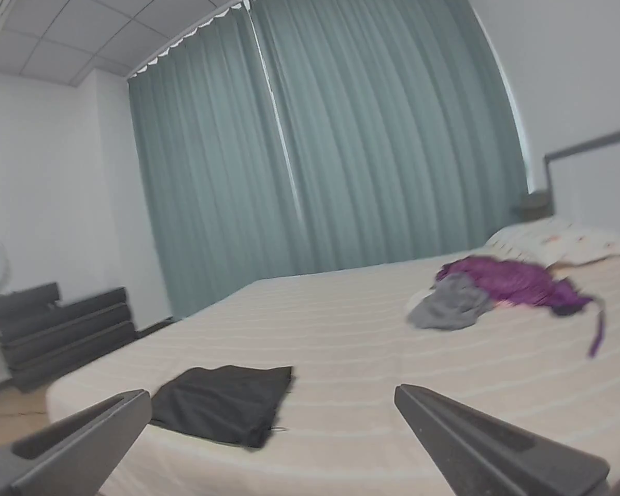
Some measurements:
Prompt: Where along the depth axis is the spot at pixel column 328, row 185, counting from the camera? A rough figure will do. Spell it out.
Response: One hundred ninety-eight centimetres.

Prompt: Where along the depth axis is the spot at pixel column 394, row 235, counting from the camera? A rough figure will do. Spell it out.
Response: One hundred ninety centimetres.

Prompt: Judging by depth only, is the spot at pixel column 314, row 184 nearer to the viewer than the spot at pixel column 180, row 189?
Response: Yes.

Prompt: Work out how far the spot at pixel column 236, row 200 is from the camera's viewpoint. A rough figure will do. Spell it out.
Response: Two hundred twenty-two centimetres.

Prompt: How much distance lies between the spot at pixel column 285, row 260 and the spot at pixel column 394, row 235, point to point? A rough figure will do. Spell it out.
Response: Eighty-six centimetres.

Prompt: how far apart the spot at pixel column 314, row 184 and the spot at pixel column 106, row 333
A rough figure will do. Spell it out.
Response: Two hundred eighteen centimetres.

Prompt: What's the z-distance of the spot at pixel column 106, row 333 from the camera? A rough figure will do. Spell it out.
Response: One hundred eighty-six centimetres.

